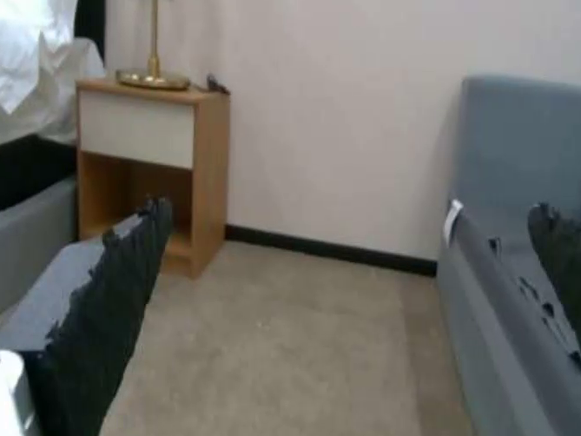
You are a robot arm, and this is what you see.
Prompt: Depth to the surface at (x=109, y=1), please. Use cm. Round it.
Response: 160 cm

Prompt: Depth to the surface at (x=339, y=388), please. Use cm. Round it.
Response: 100 cm

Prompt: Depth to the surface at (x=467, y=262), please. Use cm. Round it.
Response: 100 cm

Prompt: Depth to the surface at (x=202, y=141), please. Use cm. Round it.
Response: 136 cm

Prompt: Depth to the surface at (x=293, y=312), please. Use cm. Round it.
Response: 128 cm

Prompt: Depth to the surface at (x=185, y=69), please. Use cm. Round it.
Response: 161 cm

